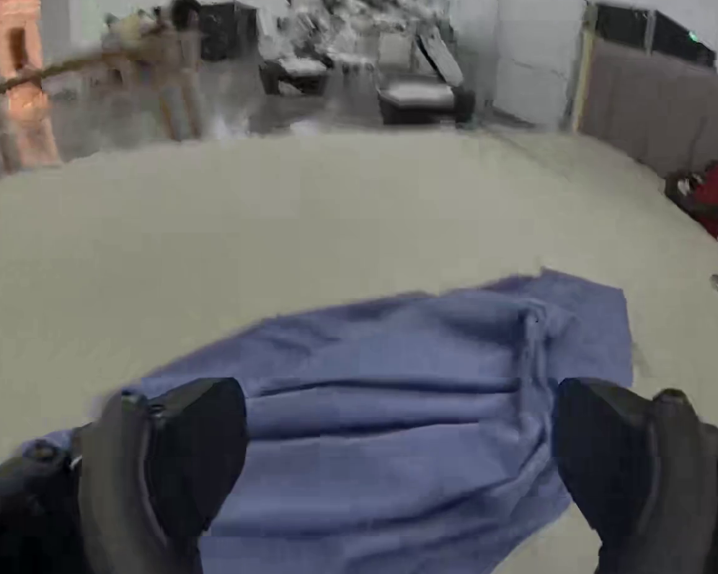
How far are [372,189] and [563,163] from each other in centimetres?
53.6

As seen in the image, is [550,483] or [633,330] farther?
[633,330]

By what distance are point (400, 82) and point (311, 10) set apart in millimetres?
1514

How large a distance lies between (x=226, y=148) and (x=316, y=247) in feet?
1.697

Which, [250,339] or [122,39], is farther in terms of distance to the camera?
[122,39]

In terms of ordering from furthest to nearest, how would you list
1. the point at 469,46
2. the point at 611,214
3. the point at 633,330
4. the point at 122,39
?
1. the point at 122,39
2. the point at 469,46
3. the point at 611,214
4. the point at 633,330

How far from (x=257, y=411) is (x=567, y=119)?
2.930 m

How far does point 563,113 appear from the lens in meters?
2.182

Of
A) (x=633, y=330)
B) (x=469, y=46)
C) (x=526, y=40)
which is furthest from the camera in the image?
(x=469, y=46)

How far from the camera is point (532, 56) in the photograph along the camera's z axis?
2.237 metres

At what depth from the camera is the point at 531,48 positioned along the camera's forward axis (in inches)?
86.94

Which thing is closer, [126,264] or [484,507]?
[484,507]

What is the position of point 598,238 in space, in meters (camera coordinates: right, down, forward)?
(0.396, -0.066, 0.494)

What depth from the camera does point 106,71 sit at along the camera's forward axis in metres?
4.305

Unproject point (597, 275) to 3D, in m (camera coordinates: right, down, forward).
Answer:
(0.334, -0.004, 0.424)

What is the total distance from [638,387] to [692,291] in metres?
0.259

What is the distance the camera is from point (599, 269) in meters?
0.433

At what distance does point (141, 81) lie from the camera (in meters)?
4.645

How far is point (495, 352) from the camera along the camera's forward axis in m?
0.284

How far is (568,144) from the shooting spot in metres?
0.894

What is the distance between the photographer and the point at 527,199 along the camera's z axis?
0.603 metres

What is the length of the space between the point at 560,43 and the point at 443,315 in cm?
284.1

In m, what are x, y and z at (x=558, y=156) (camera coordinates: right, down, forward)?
(0.543, -0.340, 0.806)
